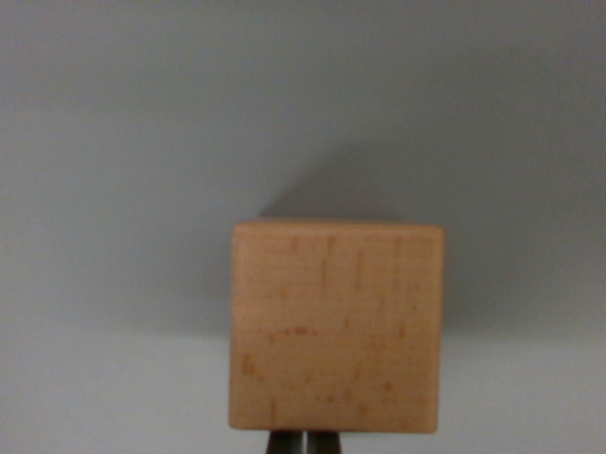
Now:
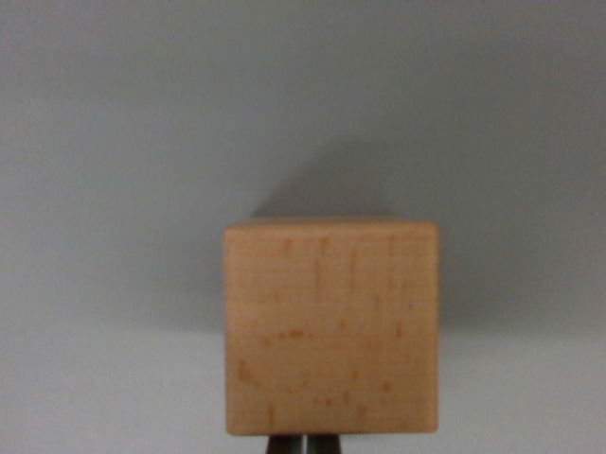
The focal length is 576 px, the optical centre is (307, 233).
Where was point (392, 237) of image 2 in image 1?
moved
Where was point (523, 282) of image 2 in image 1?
[534, 77]
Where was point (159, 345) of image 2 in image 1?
[164, 142]
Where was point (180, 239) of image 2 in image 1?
[185, 31]
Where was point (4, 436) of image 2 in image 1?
[7, 234]
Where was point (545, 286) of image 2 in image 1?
[556, 81]
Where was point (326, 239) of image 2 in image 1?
moved
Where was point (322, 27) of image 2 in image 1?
out of view
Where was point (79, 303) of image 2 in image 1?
[83, 96]
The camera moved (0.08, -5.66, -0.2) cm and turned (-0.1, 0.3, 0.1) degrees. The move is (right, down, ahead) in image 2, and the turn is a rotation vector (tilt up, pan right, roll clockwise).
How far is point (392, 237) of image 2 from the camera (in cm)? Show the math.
In image 1: it moved, so can't triangulate
Estimated depth ~ 11.2 cm
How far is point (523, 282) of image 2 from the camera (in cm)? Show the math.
In image 1: (534, 77)
Lens distortion: small
Without the rotation = (534, 77) rotated by (0.1, -0.3, -0.1) degrees = (530, 76)
Shift in y = 76 - 282 = -206 px
Pixels from centre = 76 - 233 = -157 px
Depth = (focal length * move down - pixels from centre * move ahead) / shift = (576 * (-5.66) - (-157) * (-0.2)) / (-206) = (-3260.16 - 31.4) / (-206) = -3291.56 / (-206) = 16.0 cm
